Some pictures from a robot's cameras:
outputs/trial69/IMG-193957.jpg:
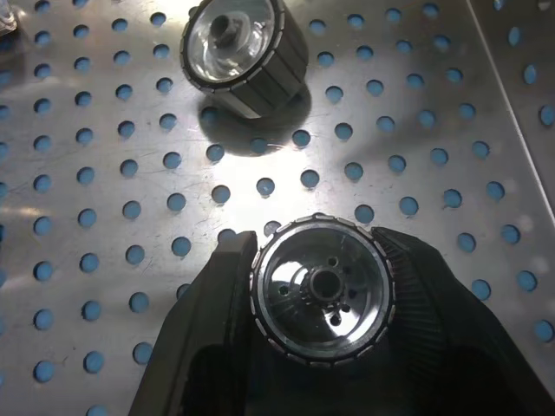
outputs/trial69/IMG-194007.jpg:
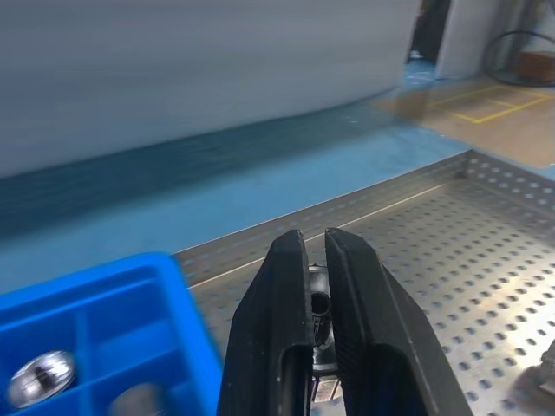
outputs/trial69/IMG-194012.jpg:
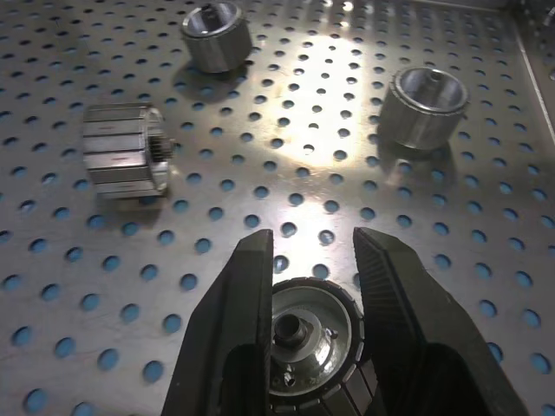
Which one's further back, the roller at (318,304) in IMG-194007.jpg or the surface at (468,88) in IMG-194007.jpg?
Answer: The surface at (468,88) in IMG-194007.jpg
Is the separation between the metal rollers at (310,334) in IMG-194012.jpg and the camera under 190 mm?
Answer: Yes
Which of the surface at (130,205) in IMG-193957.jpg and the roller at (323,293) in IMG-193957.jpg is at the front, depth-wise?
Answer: The roller at (323,293) in IMG-193957.jpg
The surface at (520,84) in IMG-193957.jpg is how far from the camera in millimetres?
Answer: 119 mm
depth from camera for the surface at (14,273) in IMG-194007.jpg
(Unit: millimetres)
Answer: 305 mm
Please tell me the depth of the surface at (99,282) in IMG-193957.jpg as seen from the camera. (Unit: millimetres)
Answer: 111 mm
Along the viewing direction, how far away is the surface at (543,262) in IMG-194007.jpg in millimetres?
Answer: 321 mm
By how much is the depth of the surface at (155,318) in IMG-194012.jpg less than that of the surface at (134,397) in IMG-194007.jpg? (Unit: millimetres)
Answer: 56 mm
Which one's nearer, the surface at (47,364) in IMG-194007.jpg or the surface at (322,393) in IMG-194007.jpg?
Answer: The surface at (322,393) in IMG-194007.jpg
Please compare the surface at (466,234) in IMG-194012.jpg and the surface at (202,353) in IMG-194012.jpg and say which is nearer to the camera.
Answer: The surface at (202,353) in IMG-194012.jpg
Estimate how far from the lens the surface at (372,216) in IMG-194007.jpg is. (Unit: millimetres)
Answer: 388 mm
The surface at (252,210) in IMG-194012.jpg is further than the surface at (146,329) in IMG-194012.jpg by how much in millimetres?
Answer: 30 mm
